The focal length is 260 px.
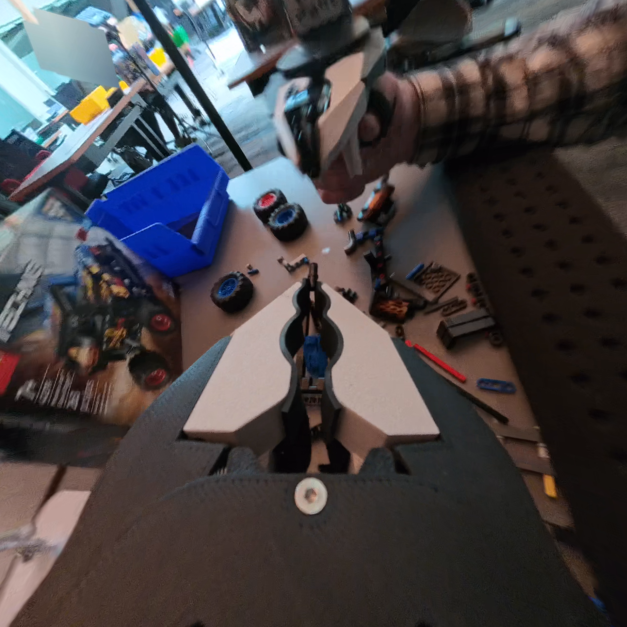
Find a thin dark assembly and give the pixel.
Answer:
(313, 334)

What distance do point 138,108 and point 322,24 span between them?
2.815 metres

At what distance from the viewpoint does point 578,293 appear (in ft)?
0.616

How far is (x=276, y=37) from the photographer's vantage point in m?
1.226

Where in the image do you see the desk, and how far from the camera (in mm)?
[271, 258], 383 mm

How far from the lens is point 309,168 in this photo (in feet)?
0.495

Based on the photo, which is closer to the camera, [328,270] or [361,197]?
[328,270]

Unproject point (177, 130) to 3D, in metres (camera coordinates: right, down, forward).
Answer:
(-1.403, -1.887, 2.707)

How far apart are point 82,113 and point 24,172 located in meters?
0.682

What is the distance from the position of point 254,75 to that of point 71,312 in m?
1.488

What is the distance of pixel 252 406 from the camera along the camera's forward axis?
0.070m

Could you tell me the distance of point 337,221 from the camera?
363mm

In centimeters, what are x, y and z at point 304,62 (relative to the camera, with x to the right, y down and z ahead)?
(-0.7, -18.6, 19.5)

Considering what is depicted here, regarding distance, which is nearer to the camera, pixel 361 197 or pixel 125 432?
pixel 125 432

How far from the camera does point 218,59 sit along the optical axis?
13.233 ft

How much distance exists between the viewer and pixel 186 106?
3119 mm

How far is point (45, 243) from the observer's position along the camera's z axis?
25.5cm

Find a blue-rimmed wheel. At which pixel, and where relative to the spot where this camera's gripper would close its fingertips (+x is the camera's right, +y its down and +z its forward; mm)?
(232, 291), offset (-106, -14, 194)

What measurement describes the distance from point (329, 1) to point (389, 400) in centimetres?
28.7

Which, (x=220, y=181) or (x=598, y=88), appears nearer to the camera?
(x=598, y=88)
